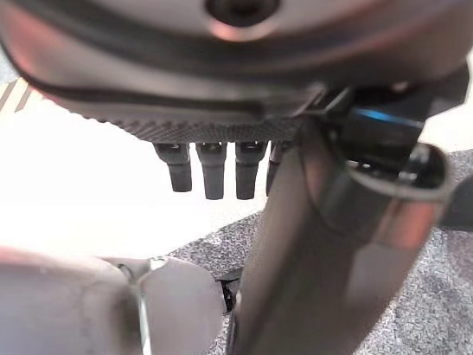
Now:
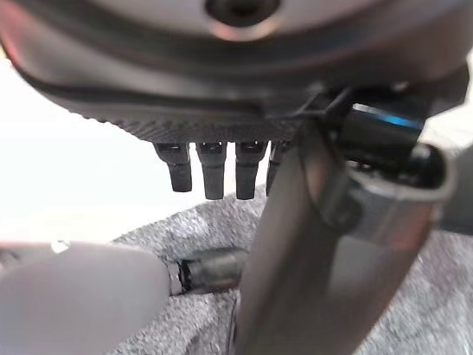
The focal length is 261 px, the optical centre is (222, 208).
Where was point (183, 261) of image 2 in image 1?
[221, 280]
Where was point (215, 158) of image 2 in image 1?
on the gripper
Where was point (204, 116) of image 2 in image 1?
on the gripper
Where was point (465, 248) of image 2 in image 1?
out of view
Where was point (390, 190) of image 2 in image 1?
on the gripper
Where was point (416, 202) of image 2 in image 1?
on the gripper
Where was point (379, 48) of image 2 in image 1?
on the gripper
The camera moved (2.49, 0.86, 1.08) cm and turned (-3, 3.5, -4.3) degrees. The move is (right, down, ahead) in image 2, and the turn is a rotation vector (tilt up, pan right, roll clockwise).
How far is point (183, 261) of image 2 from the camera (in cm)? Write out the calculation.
In image 1: (221, 280)
Lens distortion: small
With the camera's turn undone = (221, 280) rotated by (3, -3.5, 4.3) degrees = (200, 265)
Parallax in x = 200 - 183 = 17 px
Pixels from centre = 200 - 222 = -22 px
Depth = (focal length · move right - pixels from centre · move ahead) / parallax = (261 · 2.49 - (-22) · 1.08) / 17 = (649.89 - (-23.76)) / 17 = 673.65 / 17 = 39.6 cm
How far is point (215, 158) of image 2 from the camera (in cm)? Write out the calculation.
In image 1: it moves with the camera, so can't triangulate
Depth by eye ≈ 15.7 cm
